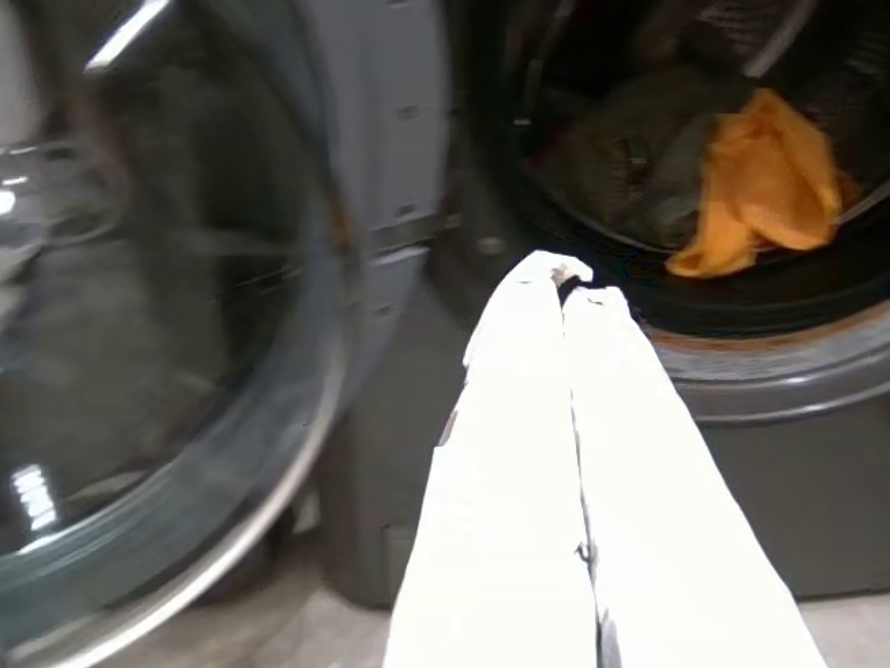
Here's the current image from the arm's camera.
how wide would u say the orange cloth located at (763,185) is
12.2 cm

